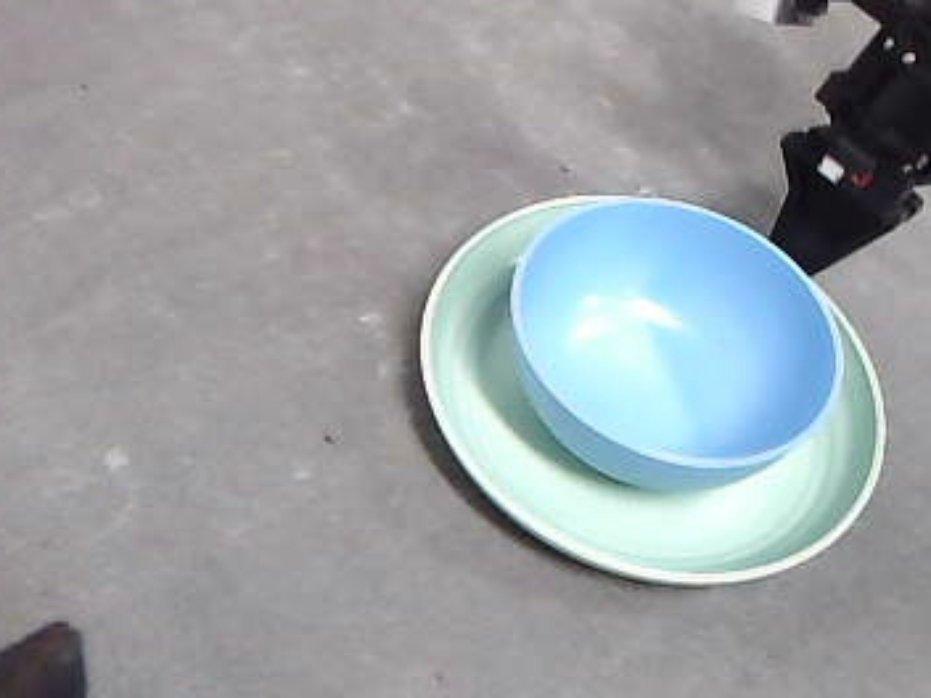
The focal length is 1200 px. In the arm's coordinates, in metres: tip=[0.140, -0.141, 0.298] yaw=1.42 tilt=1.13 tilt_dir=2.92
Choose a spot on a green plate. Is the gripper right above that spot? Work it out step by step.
Green plate: at (469, 376)
Where the gripper would land: below the image
Offset right in the image ≈ 0.011 m
Offset up in the image ≈ 0.279 m
Image right, in the arm's axes = (cos(yaw), sin(yaw)) = (cos(1.42), sin(1.42)) = (0.150, 0.989)
Image up, in the arm's axes = (-sin(yaw), cos(yaw)) = (-0.989, 0.150)
Move = offset right · image right + offset up · image up = 0.011 · (0.150, 0.989) + 0.279 · (-0.989, 0.150) = (-0.274, 0.053) m
Target = tip + move = (0.140, -0.141) + (-0.274, 0.053) = (-0.134, -0.088) m
Length of the move = √((-0.274)² + 0.053²) = 0.279 m
Lined up (within 0.02 m)? 0.279 ≥ 0.02, so no
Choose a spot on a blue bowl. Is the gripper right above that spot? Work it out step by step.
Blue bowl: at (673, 337)
Where the gripper would land: below the image
Offset right in the image ≈ 0.102 m
Offset up in the image ≈ 0.318 m
Image right, in the arm's axes = (cos(yaw), sin(yaw)) = (cos(1.42), sin(1.42)) = (0.150, 0.989)
Image up, in the arm's axes = (-sin(yaw), cos(yaw)) = (-0.989, 0.150)
Move = offset right · image right + offset up · image up = 0.102 · (0.150, 0.989) + 0.318 · (-0.989, 0.150) = (-0.299, 0.149) m
Target = tip + move = (0.140, -0.141) + (-0.299, 0.149) = (-0.159, 0.008) m
Length of the move = √((-0.299)² + 0.149²) = 0.334 m
Lined up (within 0.02 m)? 0.334 ≥ 0.02, so no
